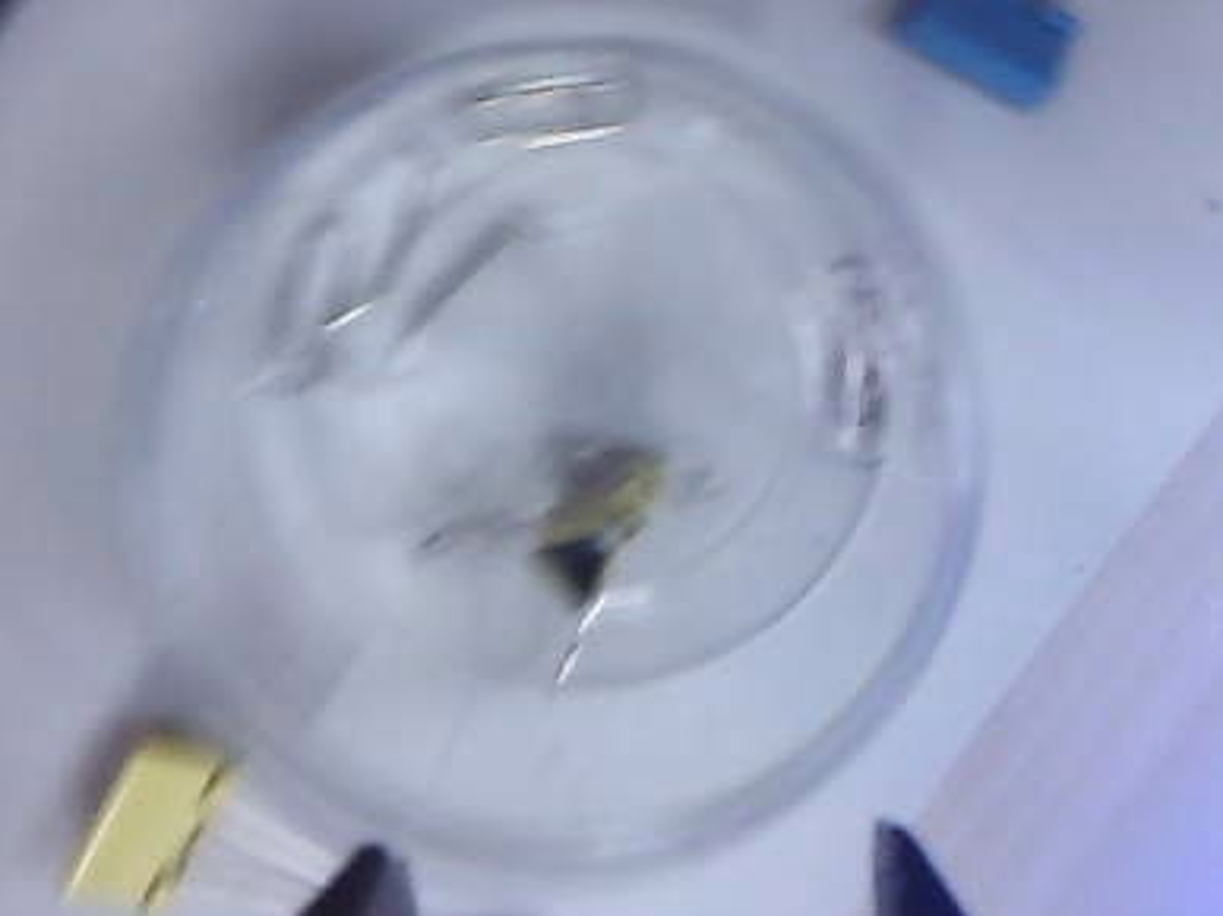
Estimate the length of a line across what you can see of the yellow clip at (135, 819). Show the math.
Physical size ≈ 1.5 cm
Edge pixels: (101, 801), (190, 849)
Apparent size = √((190 − 101)² + (849 − 801)²) = 101 px
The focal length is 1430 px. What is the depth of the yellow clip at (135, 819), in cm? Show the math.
Depth = focal length × physical size ÷ apparent size = 1430 × 1.5 ÷ 101 = 21.2 cm
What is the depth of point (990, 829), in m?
0.302
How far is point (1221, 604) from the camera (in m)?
0.303
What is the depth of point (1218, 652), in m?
0.303
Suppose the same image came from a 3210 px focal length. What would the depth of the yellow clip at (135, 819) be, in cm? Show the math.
Depth = focal length × physical size ÷ apparent size = 3210 × 1.5 ÷ 101 = 47.7 cm
